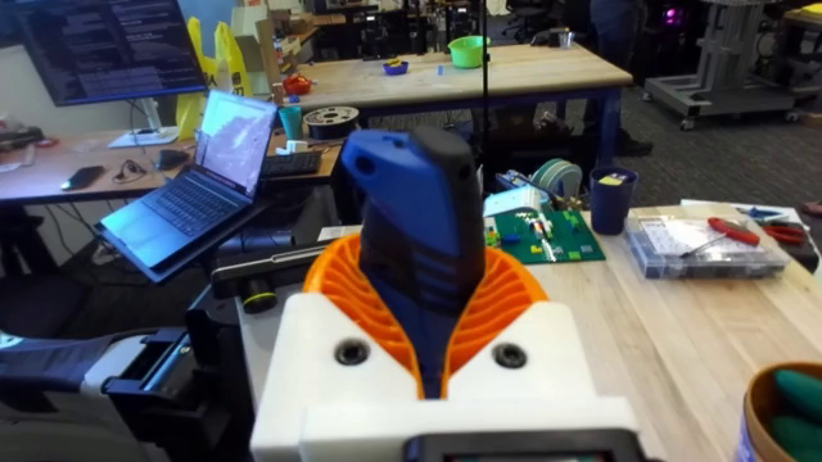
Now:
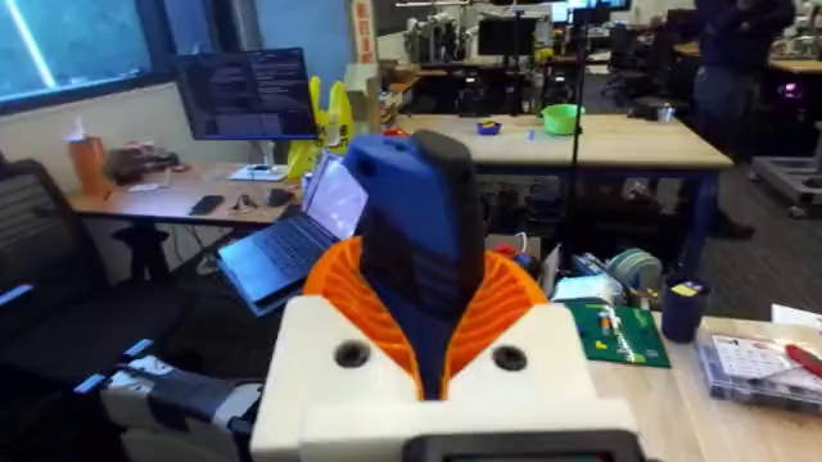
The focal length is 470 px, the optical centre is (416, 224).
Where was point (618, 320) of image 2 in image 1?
[549, 223]
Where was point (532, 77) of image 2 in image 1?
[434, 21]
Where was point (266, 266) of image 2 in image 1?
[161, 228]
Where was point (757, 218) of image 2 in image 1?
[653, 134]
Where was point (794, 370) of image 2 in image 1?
[719, 240]
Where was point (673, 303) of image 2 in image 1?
[602, 194]
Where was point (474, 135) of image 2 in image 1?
[382, 76]
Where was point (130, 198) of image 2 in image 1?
out of view
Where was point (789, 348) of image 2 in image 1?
[711, 221]
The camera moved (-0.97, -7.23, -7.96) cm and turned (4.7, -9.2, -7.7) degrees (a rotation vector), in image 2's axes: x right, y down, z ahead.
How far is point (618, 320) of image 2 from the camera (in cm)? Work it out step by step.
Same point in image 1: (549, 223)
Lens distortion: small
Without the rotation = (549, 223) rotated by (-4.7, 9.2, 7.7) degrees = (632, 287)
Parallax in y = 287 − 320 = -33 px
Pixels from centre = 287 − 224 = 63 px
Depth = (focal length × move down − pixels from centre × move ahead) / parallax = (470 × (-7.23) − 63 × (-7.96)) / (-33) = (-3398.1 − (-501.48)) / (-33) = -2896.62 / (-33) = 87.8 cm
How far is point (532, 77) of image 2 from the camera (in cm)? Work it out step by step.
Same point in image 1: (434, 21)
Lens distortion: small
Without the rotation = (434, 21) rotated by (-4.7, 9.2, 7.7) degrees = (533, 70)
Parallax in y = 70 − 77 = -7 px, too small to triangulate
Depth by eye ≈ 542.7 cm
